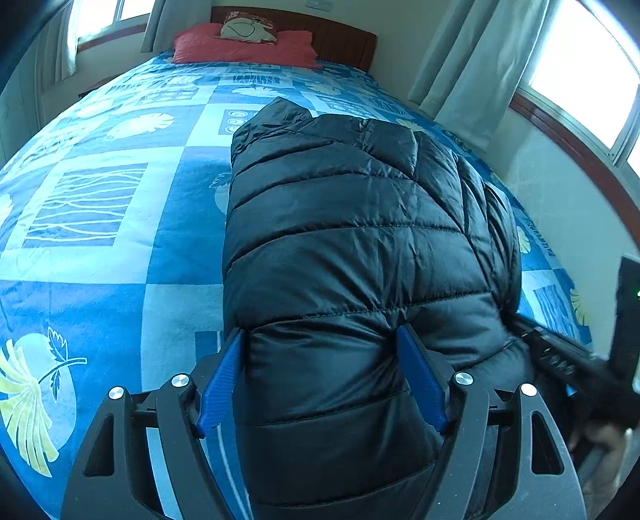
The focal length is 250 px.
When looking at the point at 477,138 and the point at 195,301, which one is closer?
the point at 195,301

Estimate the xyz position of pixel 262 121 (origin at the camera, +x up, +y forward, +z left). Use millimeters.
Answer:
(140, 200, 58)

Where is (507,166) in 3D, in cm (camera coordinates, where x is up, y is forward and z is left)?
(32.7, 57.6, -60.1)

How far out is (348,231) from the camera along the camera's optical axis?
11.8cm

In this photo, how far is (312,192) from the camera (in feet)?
0.429

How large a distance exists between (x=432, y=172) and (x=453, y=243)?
0.052m

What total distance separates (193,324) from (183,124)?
13.96 inches

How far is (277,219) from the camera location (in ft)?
0.410

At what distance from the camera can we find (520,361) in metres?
0.120

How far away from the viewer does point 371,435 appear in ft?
0.281

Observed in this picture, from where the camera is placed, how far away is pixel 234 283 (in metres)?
0.118

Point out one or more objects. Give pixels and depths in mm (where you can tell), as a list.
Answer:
- blue patterned bedspread [104, 208]
- red pillow [244, 47]
- black quilted puffer jacket [352, 248]: 115 mm

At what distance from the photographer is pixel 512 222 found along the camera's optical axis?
167 millimetres

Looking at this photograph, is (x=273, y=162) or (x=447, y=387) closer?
(x=447, y=387)

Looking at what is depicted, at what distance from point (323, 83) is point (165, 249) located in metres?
0.903

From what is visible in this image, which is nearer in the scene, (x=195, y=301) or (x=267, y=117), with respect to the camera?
(x=195, y=301)

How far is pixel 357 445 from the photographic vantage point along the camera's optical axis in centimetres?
8.2

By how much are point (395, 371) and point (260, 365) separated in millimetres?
61
